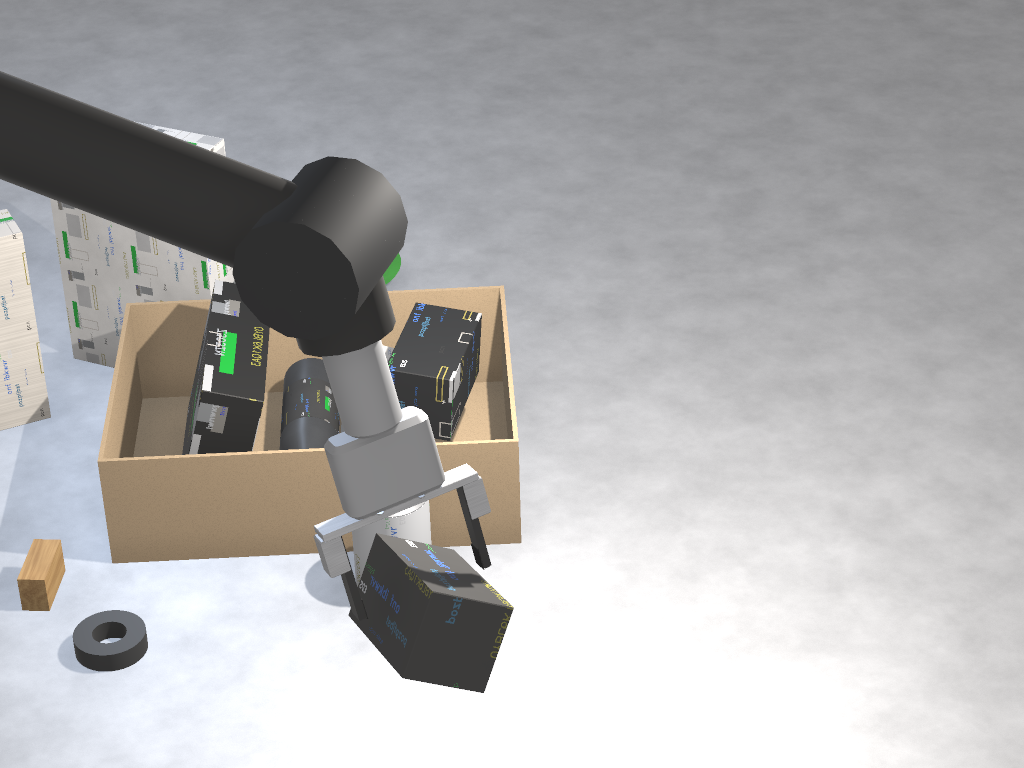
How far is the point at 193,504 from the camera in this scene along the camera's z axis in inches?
87.64

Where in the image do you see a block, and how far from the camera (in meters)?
[41, 575], 2.183 meters

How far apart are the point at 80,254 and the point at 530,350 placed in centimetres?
50.3

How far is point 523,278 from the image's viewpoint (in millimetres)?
2715

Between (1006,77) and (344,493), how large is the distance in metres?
1.713

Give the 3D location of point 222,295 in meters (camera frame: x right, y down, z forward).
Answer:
(-0.295, -0.090, 2.356)

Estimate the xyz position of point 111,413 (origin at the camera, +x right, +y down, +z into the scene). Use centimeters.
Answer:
(-39.3, 2.9, 226.9)

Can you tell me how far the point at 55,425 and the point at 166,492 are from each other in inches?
11.98

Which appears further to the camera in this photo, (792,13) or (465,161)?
(792,13)

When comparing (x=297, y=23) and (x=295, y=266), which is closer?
(x=295, y=266)

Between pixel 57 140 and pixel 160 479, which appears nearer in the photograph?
pixel 57 140

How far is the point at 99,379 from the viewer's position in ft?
8.360

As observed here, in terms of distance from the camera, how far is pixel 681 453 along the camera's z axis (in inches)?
94.33

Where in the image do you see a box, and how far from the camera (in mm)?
(431, 613), 1715 mm

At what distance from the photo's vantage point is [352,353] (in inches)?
65.98

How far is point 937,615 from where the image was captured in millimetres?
2157

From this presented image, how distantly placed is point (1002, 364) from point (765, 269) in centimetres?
32.6

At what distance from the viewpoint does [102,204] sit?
1.649m

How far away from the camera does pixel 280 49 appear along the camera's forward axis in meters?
3.290
